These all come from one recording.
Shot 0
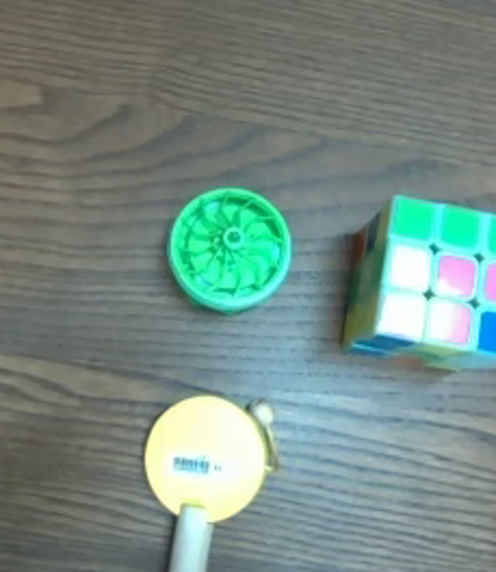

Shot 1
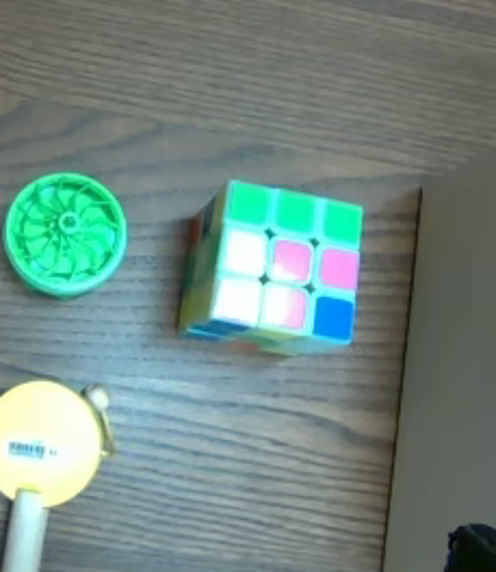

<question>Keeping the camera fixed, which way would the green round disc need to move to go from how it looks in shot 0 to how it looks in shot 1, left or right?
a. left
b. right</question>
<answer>a</answer>
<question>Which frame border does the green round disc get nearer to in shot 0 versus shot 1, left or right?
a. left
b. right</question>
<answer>b</answer>
